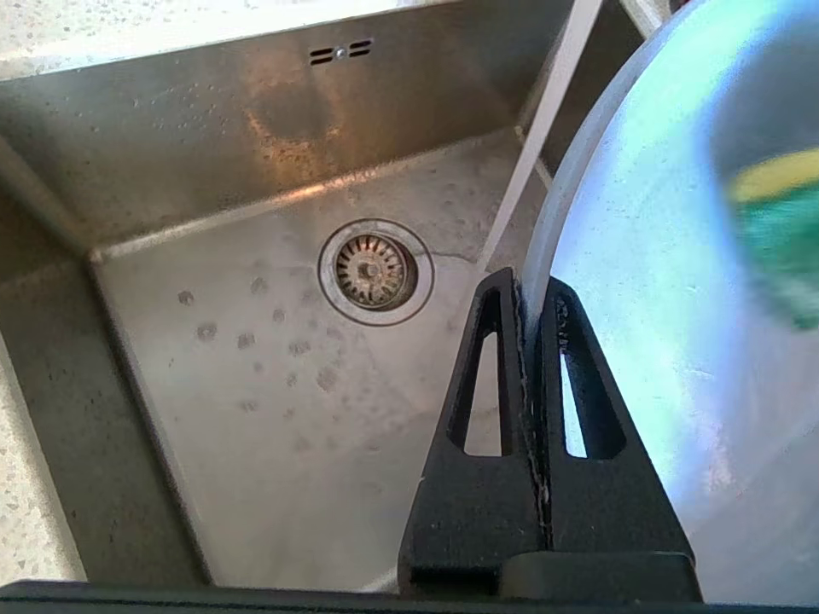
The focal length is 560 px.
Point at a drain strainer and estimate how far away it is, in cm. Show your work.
Location: (374, 258)
Endpoints: (319, 272), (432, 272)
Span in pixels = 432 - 319 = 113 px
Actual span: about 11.8 cm
Depth = focal length * actual span / span in pixels = 560 * 11.8 / 113 = 58.5 cm
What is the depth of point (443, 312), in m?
0.59
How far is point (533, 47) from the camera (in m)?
0.56
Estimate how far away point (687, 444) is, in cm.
18.5
